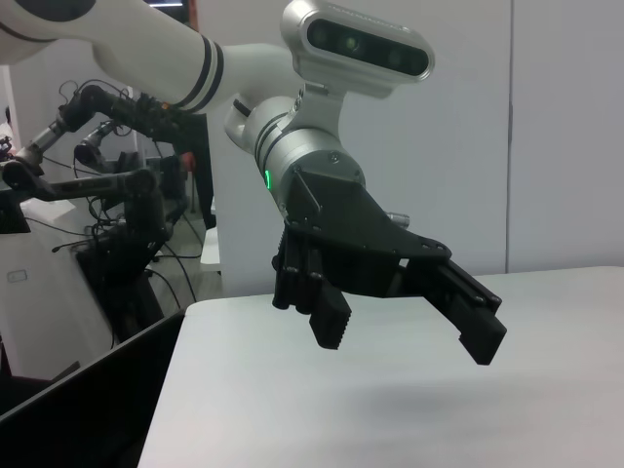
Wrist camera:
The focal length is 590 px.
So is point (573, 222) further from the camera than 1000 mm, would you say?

No.

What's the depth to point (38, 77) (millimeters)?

Around 1617 mm.

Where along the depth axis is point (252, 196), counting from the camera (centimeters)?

About 76.9 cm from the camera.

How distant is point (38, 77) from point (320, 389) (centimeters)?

~145.3 cm

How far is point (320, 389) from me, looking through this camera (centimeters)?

It's 51.5 cm away.

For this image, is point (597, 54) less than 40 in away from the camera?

Yes.

